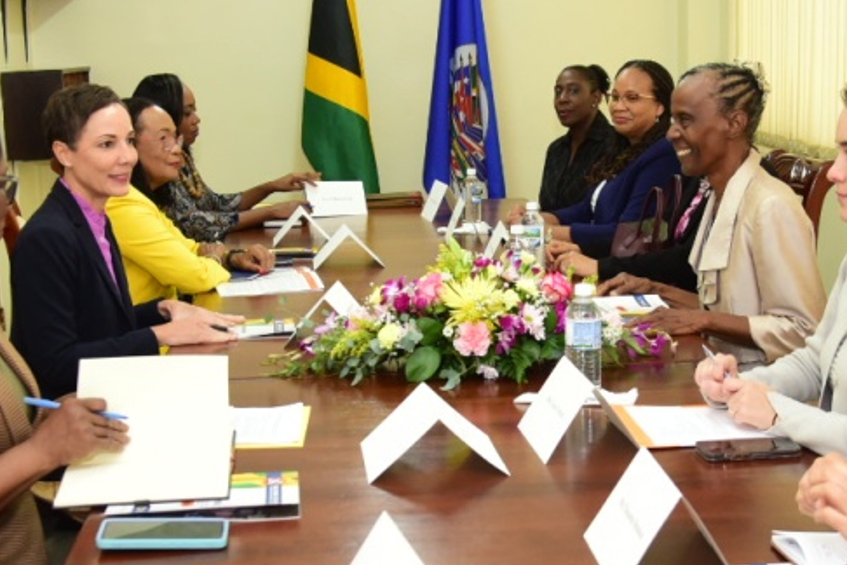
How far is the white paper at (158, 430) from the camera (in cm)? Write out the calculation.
Edges: (60, 480), (229, 480)
Actual size ≈ 25.7 cm
Size in pixels = 229 - 60 = 169 px
Focal length ≈ 1350 px
Depth = focal length × actual size / size in pixels = 1350 × 25.7 / 169 = 205.3 cm
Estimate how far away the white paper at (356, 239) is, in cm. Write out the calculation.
Edges: (312, 263), (384, 260)
Actual size ≈ 22.1 cm
Size in pixels = √((384 - 312)² + (263 - 260)²) = 72 px
Depth = focal length × actual size / size in pixels = 1350 × 22.1 / 72 = 414.4 cm
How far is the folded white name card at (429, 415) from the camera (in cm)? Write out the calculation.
Edges: (364, 475), (507, 467)
Actual size ≈ 21.8 cm
Size in pixels = √((507 - 364)² + (475 - 467)²) = 143 px
Depth = focal length × actual size / size in pixels = 1350 × 21.8 / 143 = 205.8 cm
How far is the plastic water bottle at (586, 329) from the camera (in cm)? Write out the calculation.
Edges: (587, 284), (587, 378)
Actual size ≈ 17.9 cm
Size in pixels = 378 - 284 = 94 px
Depth = focal length × actual size / size in pixels = 1350 × 17.9 / 94 = 257.1 cm
